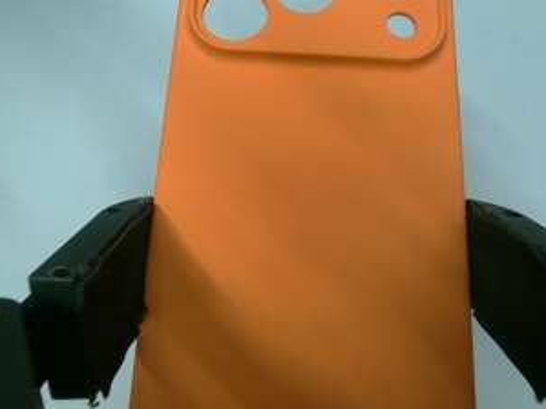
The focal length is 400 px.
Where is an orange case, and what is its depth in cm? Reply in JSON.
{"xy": [307, 282], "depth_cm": 8.3}
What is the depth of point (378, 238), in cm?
8.4
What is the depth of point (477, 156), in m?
0.182
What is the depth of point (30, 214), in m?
0.175
